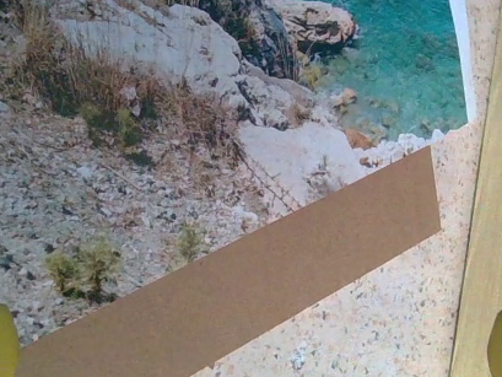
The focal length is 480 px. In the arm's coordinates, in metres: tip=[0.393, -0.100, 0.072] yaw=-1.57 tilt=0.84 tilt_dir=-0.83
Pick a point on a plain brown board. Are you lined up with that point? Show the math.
Plain brown board: pixel (112, 360)
Spot straight below the gripper: (127, 284)
Gap right in the picture ≈ -0.004 m
Gap up in the picture ≈ -0.021 m
Picture right, in the arm's axes = (cos(yaw), sin(yaw)) = (cos(-1.57), sin(-1.57)) = (0.001, -1.000)
Picture up, in the arm's axes = (-sin(yaw), cos(yaw)) = (1.000, 0.001)
Move = gap right · picture right + gap up · picture up = -0.004 · (0.001, -1.000) + (-0.021) · (1.000, 0.001) = (-0.021, 0.004) m
Goal = tip + move = (0.393, -0.100) + (-0.021, 0.004) = (0.372, -0.096) m
Length of the move = √((-0.021)² + 0.004²) = 0.021 m
Lined up (within 0.02 m)? 0.021 ≥ 0.02, so no
